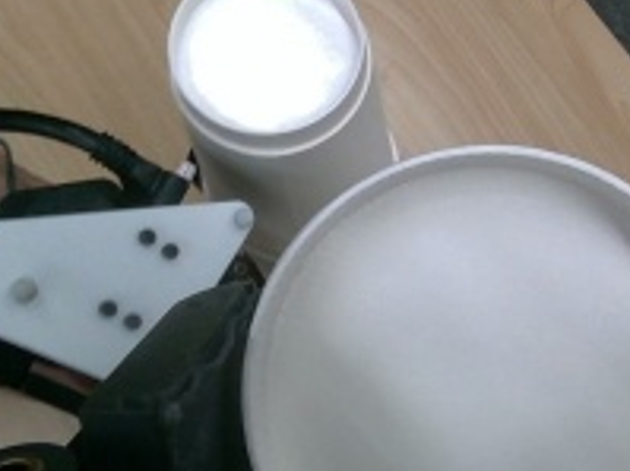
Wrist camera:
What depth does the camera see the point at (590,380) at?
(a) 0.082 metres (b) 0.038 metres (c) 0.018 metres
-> a
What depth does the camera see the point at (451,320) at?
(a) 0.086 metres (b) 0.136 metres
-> a
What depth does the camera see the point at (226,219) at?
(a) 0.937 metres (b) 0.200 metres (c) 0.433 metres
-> b
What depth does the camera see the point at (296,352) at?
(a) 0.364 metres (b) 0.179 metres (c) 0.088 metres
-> c
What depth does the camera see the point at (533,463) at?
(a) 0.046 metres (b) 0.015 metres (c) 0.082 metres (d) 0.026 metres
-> c
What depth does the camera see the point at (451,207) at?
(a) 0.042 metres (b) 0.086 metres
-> b
